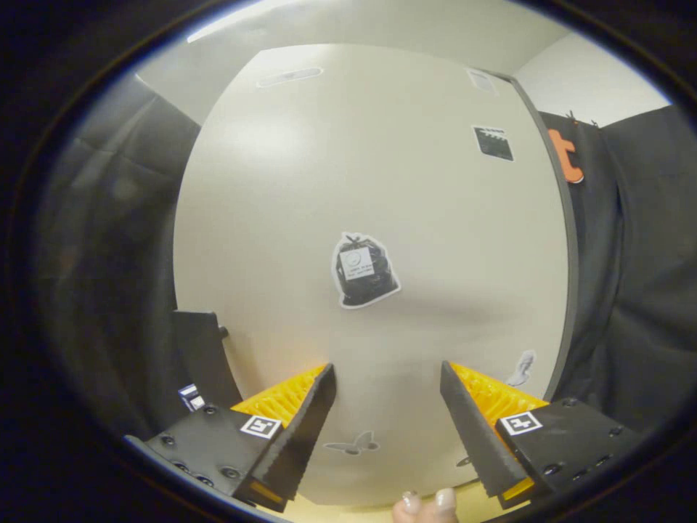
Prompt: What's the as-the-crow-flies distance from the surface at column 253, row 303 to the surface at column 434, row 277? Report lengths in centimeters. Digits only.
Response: 12.8

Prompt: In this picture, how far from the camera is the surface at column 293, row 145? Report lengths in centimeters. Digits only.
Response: 15.7

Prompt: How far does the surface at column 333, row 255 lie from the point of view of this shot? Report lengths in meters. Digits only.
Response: 0.156

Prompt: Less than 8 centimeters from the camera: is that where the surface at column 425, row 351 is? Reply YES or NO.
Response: NO.

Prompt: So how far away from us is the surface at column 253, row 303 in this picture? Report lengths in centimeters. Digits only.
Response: 15.3

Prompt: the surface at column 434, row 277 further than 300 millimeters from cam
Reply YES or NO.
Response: NO.

